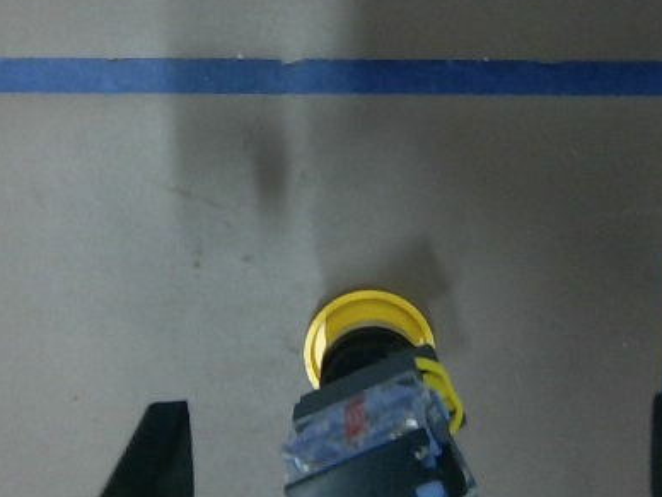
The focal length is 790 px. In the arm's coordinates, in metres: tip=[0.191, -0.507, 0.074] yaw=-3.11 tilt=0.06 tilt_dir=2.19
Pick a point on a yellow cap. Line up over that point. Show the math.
Yellow cap: pixel (367, 308)
Going straight down, the gripper lands at: (405, 364)
Offset right in the image ≈ -0.007 m
Offset up in the image ≈ -0.006 m (measured in the arm's xy plane; from this camera angle, the point appears above the landing spot)
Image right, in the arm's axes = (cos(yaw), sin(yaw)) = (cos(-3.11), sin(-3.11)) = (-1.000, -0.032)
Image up, in the arm's axes = (-sin(yaw), cos(yaw)) = (0.032, -1.000)
Move = offset right * image right + offset up * image up = -0.007 * (-1.000, -0.032) + (-0.006) * (0.032, -1.000) = (0.007, 0.006) m
Target = tip + move = (0.191, -0.507) + (0.007, 0.006) = (0.198, -0.501) m
Distance to move = sqrt(0.007^2 + 0.006^2) = 0.009 m
Lined up before the move (within 0.02 m)? 0.009 < 0.02, so yes
